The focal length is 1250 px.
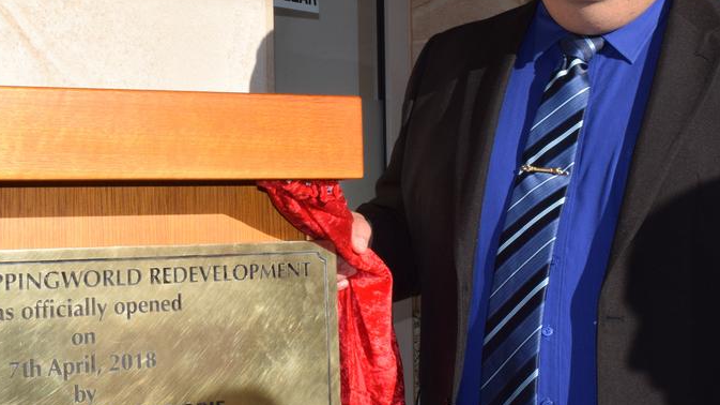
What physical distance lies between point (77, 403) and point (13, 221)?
0.90 feet

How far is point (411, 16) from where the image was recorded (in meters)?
4.23

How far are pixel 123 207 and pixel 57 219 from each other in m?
0.11

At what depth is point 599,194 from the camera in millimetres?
2182

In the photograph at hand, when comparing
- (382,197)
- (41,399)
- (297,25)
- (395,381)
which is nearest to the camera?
(41,399)

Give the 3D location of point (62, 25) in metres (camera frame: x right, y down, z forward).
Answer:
(-0.58, -0.34, 2.39)

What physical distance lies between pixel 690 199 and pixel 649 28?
376mm

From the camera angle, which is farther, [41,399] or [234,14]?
[234,14]

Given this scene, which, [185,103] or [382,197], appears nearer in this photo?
[185,103]

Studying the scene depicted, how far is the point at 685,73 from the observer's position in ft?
7.21

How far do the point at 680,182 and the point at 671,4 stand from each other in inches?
15.3

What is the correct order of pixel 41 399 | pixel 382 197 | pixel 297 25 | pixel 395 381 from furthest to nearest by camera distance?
pixel 297 25 > pixel 382 197 > pixel 395 381 > pixel 41 399

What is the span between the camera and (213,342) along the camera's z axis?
1.77 metres

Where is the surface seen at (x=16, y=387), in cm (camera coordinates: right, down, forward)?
(-44, 24, 161)

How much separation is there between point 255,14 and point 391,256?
28.3 inches

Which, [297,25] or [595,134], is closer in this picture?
[595,134]

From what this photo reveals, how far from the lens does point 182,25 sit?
2647 mm

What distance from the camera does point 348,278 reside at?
2.05 m

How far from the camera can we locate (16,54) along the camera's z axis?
2.30 metres

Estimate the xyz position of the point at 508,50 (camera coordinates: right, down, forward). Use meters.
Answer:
(0.29, -0.30, 2.45)

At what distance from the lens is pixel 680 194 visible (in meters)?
2.11

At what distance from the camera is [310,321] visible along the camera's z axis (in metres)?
1.86

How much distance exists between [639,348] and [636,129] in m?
0.39
